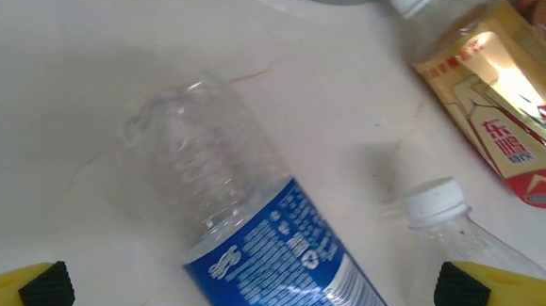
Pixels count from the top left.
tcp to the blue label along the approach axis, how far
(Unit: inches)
1.4
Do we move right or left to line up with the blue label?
right
